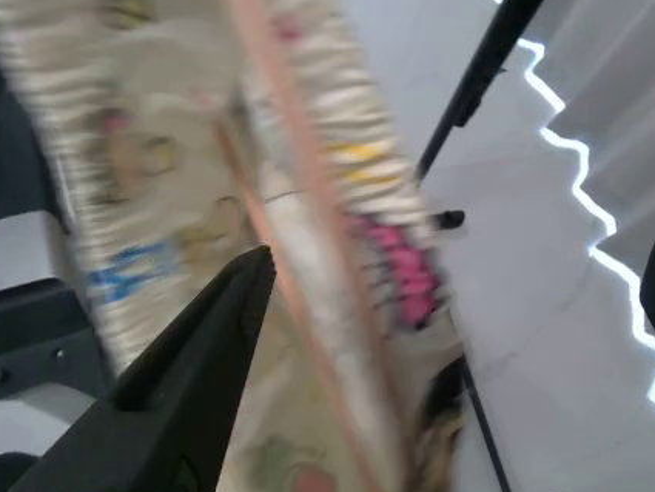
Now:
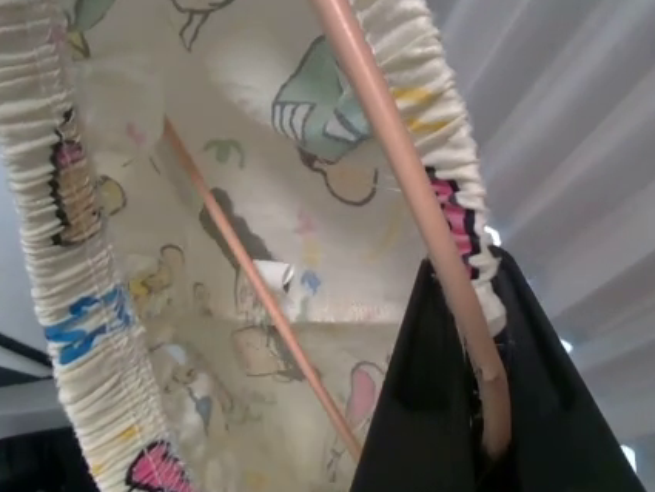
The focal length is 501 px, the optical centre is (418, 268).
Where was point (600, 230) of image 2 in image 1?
out of view
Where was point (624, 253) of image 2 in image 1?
out of view
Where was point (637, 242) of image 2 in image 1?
out of view
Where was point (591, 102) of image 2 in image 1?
out of view
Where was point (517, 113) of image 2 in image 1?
out of view
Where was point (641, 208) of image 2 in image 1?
out of view
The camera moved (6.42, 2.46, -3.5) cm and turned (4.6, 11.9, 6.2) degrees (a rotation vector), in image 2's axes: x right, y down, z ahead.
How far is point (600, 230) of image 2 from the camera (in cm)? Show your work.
Match in image 1: out of view, so can't triangulate
Estimated depth ~ 125.1 cm
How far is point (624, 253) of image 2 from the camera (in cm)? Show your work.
Match in image 1: out of view, so can't triangulate
Estimated depth ~ 121.0 cm
